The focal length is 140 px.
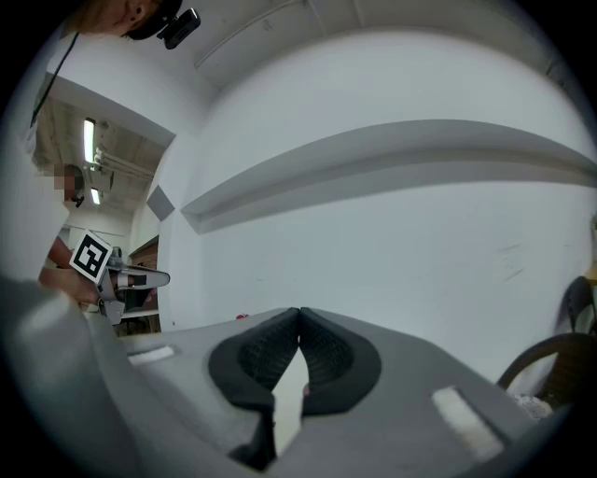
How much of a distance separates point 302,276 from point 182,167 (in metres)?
1.144

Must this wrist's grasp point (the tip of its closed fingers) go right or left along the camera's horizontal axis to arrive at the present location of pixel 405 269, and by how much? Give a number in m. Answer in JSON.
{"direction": "right", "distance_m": 0.351}

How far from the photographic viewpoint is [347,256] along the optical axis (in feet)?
1.568

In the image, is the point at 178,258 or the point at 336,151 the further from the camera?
the point at 178,258

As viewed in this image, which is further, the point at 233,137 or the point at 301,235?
the point at 233,137

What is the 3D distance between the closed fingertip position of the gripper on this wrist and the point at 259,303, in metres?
0.578

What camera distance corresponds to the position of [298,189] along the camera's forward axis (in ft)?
1.965

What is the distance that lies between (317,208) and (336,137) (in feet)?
0.870

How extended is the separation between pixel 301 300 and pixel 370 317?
0.259 meters

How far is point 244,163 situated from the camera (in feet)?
1.733

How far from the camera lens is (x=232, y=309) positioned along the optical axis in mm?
665

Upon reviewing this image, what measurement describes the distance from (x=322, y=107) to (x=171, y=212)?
3.686ft

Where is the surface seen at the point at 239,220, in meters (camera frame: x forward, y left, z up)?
(0.728, 0.330, 0.094)

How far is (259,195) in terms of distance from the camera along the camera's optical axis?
2.263ft

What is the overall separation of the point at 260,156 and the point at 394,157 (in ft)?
1.718

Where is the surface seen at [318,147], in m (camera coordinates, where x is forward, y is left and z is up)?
(0.437, -0.064, 0.312)

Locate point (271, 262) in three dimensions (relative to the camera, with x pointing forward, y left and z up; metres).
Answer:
(0.601, 0.122, -0.108)

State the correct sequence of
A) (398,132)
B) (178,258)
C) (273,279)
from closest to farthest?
(398,132) < (273,279) < (178,258)

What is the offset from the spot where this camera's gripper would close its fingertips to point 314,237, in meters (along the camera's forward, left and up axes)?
(0.431, -0.064, 0.055)

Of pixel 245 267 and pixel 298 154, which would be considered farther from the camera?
pixel 245 267

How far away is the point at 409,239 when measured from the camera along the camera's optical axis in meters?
0.399

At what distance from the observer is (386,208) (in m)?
0.444

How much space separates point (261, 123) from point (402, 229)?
74.0cm

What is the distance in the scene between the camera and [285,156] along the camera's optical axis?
0.471 meters

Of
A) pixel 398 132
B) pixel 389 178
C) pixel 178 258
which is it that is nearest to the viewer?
pixel 398 132

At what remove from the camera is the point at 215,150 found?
27.14 inches

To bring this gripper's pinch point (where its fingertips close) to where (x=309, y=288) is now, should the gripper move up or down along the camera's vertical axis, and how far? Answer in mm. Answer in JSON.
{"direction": "down", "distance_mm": 140}
